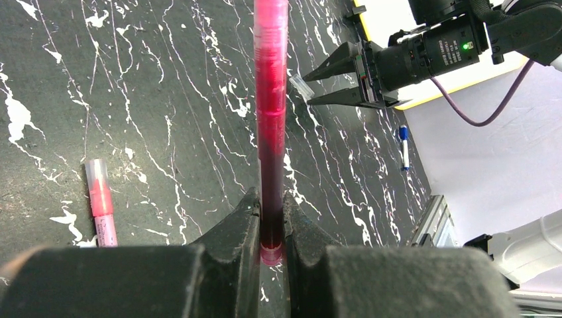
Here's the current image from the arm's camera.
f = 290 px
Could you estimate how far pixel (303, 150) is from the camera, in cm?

38.4 cm

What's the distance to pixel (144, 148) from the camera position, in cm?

23.2 cm

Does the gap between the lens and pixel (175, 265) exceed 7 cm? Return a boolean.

false

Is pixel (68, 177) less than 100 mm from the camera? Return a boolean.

false

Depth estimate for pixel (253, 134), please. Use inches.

12.8 in

